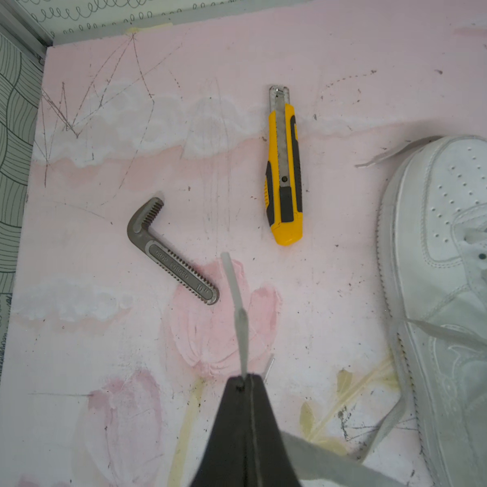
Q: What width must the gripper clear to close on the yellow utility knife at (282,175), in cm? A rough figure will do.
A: ~3 centimeters
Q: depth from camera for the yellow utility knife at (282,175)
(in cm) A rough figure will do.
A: ~26 centimeters
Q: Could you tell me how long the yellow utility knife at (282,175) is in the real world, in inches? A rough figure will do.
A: ~6 inches
